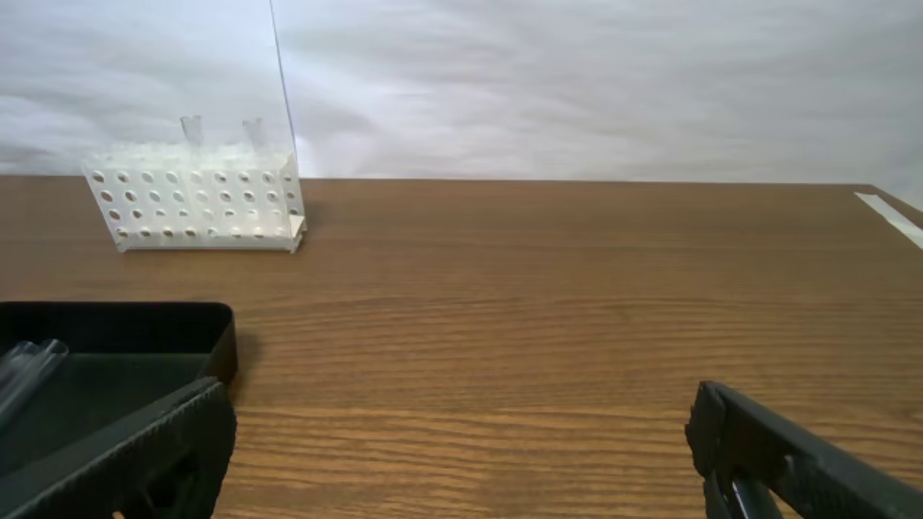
TCP-closest the tray at (146, 330) or the rack at (195, 203): the tray
